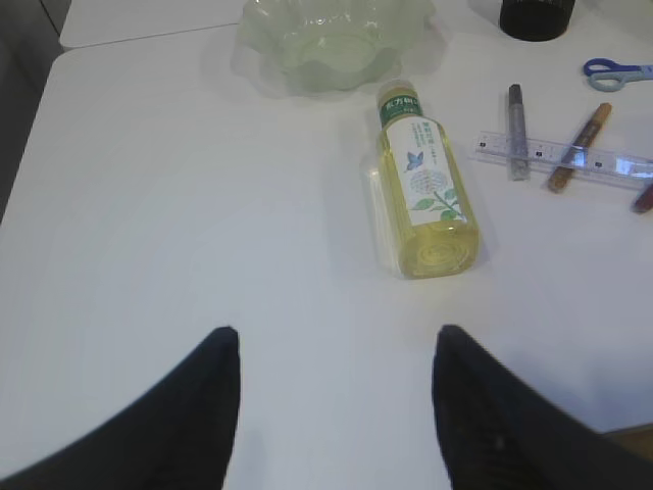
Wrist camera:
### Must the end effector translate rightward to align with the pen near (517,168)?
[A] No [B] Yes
[B] Yes

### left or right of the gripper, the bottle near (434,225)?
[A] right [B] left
[A] right

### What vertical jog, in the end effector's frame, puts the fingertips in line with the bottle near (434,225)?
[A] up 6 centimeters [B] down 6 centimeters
[B] down 6 centimeters

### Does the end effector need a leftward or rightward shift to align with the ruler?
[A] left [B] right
[B] right

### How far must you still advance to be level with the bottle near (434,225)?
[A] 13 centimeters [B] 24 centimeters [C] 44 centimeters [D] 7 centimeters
[B] 24 centimeters

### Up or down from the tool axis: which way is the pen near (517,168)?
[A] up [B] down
[B] down

